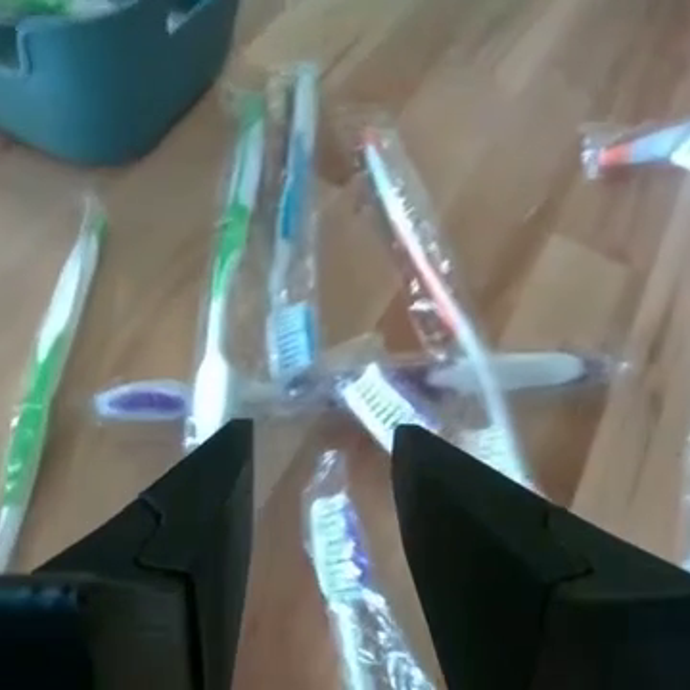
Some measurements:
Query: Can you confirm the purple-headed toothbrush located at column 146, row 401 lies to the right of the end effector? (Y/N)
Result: N
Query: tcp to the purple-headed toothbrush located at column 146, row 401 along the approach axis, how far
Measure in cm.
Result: 9.2 cm.
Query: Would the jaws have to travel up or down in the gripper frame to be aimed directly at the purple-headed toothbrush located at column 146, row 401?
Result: Down.
